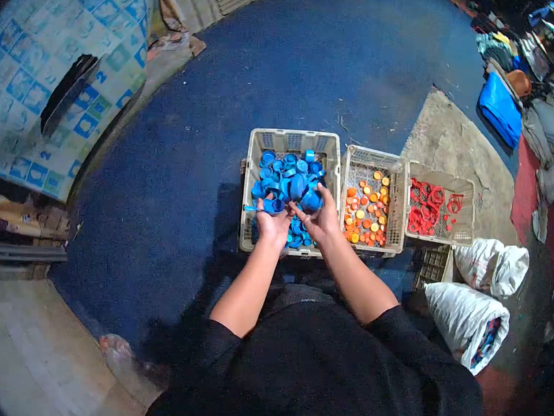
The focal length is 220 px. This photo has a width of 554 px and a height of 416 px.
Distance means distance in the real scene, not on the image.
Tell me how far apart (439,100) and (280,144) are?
1.79 m

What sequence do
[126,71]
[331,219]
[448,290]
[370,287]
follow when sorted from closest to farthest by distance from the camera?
[370,287]
[331,219]
[448,290]
[126,71]

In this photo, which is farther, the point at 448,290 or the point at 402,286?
the point at 402,286

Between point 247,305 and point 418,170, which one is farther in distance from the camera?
point 418,170

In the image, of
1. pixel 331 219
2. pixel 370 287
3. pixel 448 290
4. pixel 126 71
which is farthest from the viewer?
pixel 126 71

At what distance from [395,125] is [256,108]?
3.522ft

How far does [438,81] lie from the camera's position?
1.49m

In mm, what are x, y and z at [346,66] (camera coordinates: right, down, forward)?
(561, -1145, 1483)

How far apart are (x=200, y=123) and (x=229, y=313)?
57.52 inches

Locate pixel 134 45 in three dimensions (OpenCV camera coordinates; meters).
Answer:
(-0.919, -1.044, 0.921)

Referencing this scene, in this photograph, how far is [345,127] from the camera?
1489 mm

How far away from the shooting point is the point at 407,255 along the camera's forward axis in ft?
4.38

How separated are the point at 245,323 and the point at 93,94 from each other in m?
1.51

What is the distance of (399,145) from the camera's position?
1.48m

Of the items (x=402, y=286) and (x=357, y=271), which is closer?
(x=357, y=271)

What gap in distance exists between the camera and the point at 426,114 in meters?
1.47

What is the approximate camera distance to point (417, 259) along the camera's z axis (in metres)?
1.30

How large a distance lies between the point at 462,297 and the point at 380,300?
876 mm

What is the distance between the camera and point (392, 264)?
1.39 metres

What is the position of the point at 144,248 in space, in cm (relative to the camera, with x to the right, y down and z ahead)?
(-97.4, 29.6, 140.9)

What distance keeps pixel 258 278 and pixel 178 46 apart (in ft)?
6.26

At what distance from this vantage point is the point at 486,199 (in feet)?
4.33

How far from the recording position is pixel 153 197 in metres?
1.47
